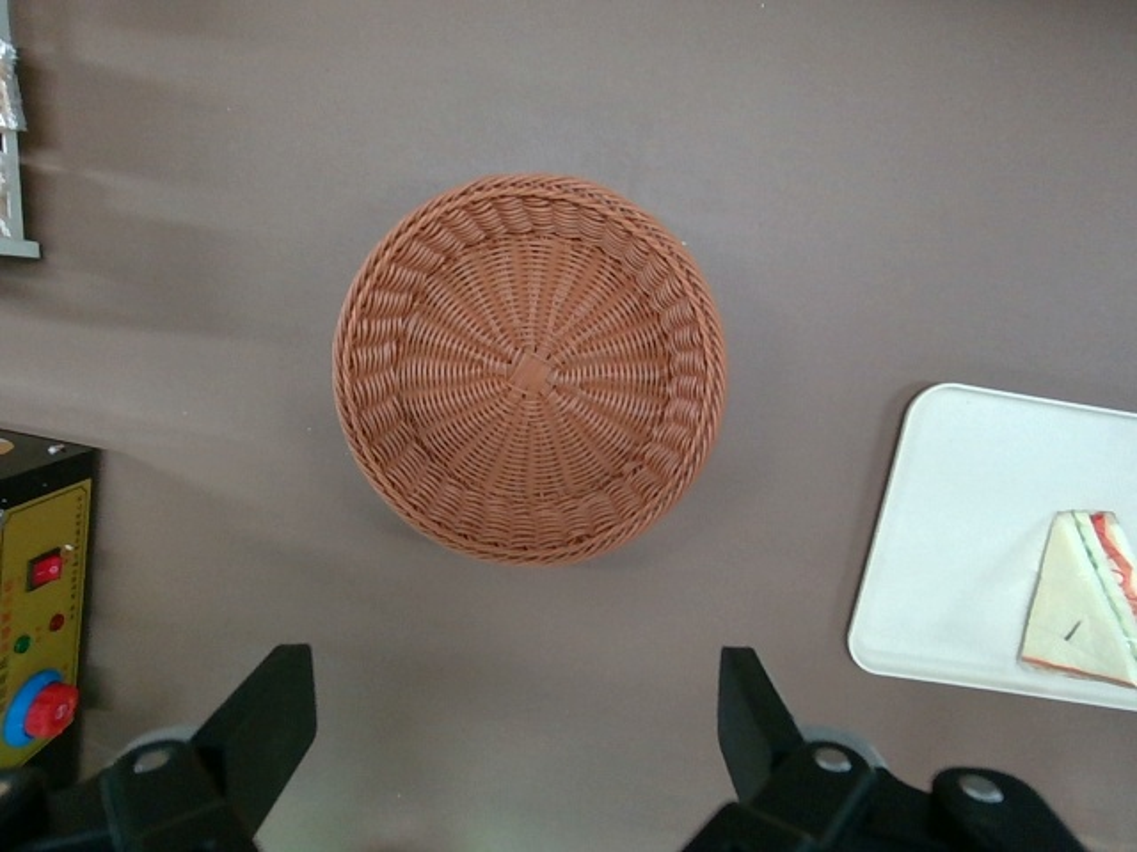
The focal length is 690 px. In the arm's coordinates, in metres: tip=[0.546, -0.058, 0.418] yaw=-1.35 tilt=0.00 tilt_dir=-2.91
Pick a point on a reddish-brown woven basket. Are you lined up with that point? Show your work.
Reddish-brown woven basket: at (532, 366)
Spot straight below the gripper: (555, 416)
Error right in the picture ≈ -0.017 m
Error up in the picture ≈ 0.041 m
Picture right, in the arm's axes = (cos(yaw), sin(yaw)) = (cos(-1.35), sin(-1.35)) = (0.219, -0.976)
Picture up, in the arm's axes = (-sin(yaw), cos(yaw)) = (0.976, 0.219)
Move = error right · picture right + error up · picture up = -0.017 · (0.219, -0.976) + 0.041 · (0.976, 0.219) = (0.036, 0.026) m
Target = tip + move = (0.546, -0.058) + (0.036, 0.026) = (0.582, -0.032) m
Length of the move = √(0.036² + 0.026²) = 0.044 m
Lined up (within 0.02 m)? 0.044 ≥ 0.02, so no
